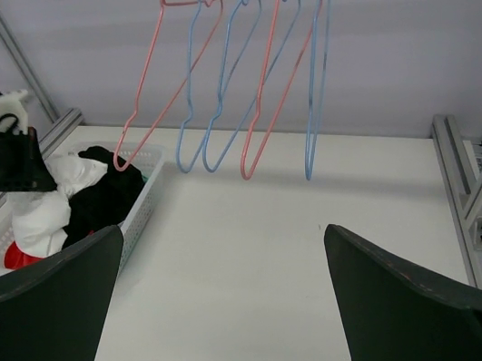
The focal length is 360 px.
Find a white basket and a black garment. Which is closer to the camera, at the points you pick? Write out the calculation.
White basket: pixel (148, 160), depth ≈ 79.5 cm
Black garment: pixel (102, 205), depth ≈ 62.1 cm
Compare the depths: 62.1 < 79.5
Closer: black garment
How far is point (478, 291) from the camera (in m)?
0.079
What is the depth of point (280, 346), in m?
0.527
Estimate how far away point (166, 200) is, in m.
0.790
